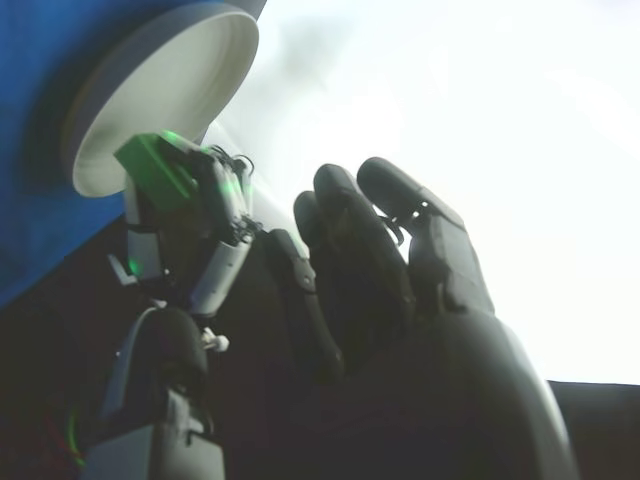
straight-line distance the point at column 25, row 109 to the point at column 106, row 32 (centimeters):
6.1
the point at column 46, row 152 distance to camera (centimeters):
21.6
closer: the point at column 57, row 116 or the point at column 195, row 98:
point at column 57, row 116
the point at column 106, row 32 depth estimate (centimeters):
17.6
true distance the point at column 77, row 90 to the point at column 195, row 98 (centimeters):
14.2
